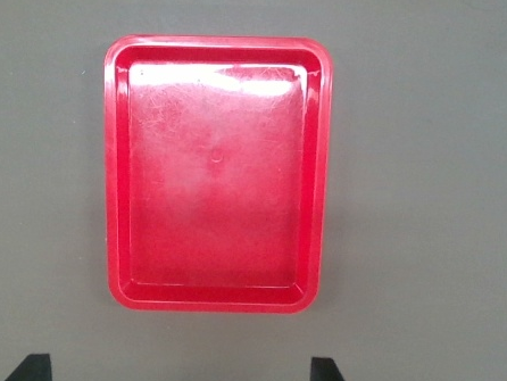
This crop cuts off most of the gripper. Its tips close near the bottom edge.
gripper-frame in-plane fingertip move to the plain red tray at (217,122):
Right 1.9 cm and up 11.9 cm
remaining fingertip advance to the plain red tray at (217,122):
39.6 cm
